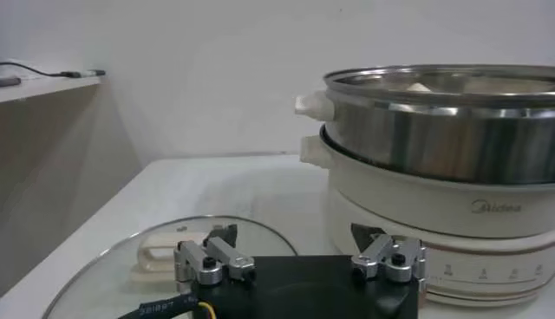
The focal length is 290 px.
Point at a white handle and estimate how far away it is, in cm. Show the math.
Position in the image: (315, 107)
Endpoints: (295, 106), (334, 106)
Apparent span = 334 - 295 = 39 px
Actual span: about 4.7 cm
Depth = focal length * actual span / apparent span = 290 * 4.7 / 39 = 34.9 cm
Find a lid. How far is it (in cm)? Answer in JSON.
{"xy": [101, 294], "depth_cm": 33.0}
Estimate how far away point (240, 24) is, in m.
0.626
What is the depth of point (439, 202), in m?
0.251
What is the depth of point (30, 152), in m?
0.758
